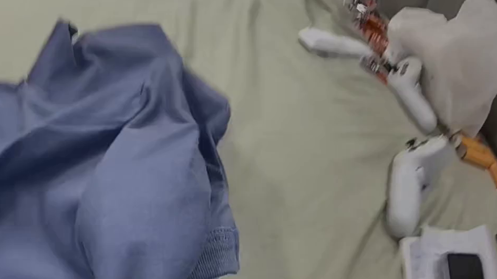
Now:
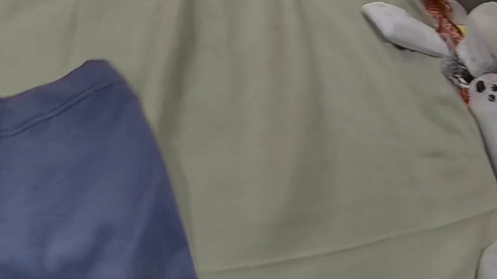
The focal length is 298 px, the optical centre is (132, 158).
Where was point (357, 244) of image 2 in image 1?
[280, 123]
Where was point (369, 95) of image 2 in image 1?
[291, 72]
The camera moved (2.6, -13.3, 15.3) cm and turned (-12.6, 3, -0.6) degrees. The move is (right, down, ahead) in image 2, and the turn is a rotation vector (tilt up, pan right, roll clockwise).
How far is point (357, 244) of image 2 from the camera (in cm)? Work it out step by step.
In image 1: (280, 123)
Lens distortion: too large to triangulate
Depth: about 11.2 cm
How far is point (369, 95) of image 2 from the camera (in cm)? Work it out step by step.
In image 1: (291, 72)
Lens distortion: too large to triangulate
Depth: about 15.2 cm
